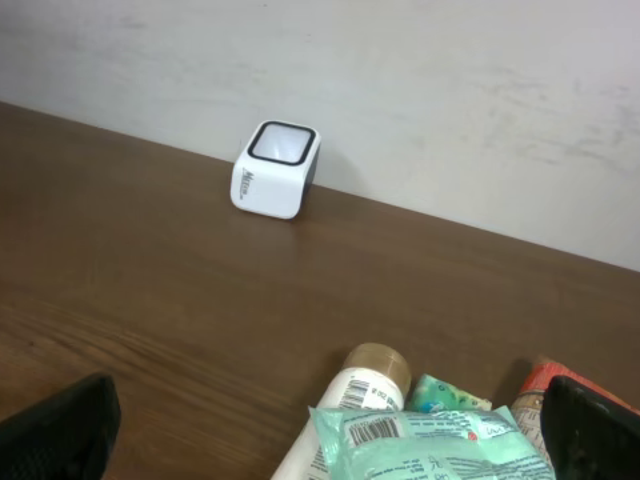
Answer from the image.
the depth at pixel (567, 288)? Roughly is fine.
50cm
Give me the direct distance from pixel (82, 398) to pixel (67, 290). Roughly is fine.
34cm
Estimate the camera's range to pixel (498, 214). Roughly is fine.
60cm
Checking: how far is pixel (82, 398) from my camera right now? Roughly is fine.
8cm
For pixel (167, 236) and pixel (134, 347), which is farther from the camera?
Pixel (167, 236)
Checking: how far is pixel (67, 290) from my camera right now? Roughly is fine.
38cm
